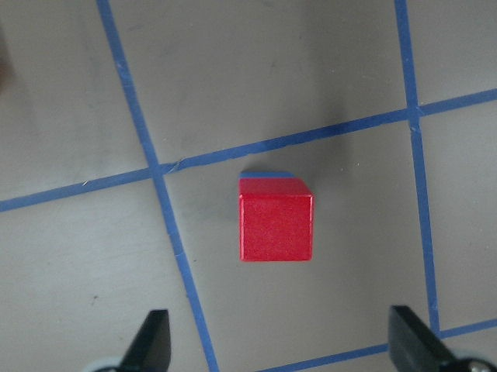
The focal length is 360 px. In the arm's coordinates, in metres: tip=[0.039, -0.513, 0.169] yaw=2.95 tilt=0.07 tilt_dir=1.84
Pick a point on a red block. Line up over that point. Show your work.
Red block: pixel (276, 208)
Going straight down, the gripper lands at: (263, 248)
Gap right in the picture ≈ 0.009 m
Gap up in the picture ≈ 0.027 m
Picture right, in the arm's axes = (cos(yaw), sin(yaw)) = (cos(2.95), sin(2.95)) = (-0.982, 0.190)
Picture up, in the arm's axes = (-sin(yaw), cos(yaw)) = (-0.190, -0.982)
Move = gap right × picture right + gap up × picture up = 0.009 × (-0.982, 0.190) + 0.027 × (-0.190, -0.982) = (-0.014, -0.025) m
Goal = tip + move = (0.039, -0.513) + (-0.014, -0.025) = (0.025, -0.538) m
Length of the move = √((-0.014)² + (-0.025)²) = 0.029 m
Lined up before moving (within 0.02 m)? 0.029 ≥ 0.02, so no
